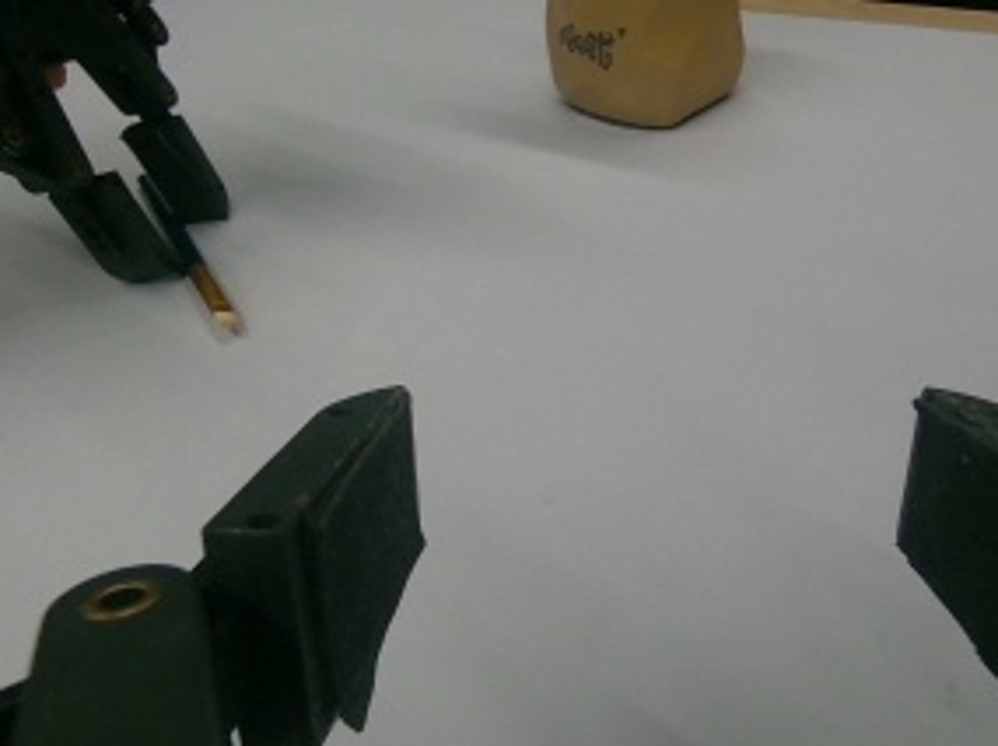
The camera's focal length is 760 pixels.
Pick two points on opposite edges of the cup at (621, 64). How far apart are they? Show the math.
Actual size: about 8.0 cm
Opposite edges: (551, 64), (740, 64)
Size in pixels = 740 - 551 = 189 px
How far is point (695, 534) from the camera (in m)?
0.17
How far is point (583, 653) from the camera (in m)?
0.15
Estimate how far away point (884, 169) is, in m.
0.27
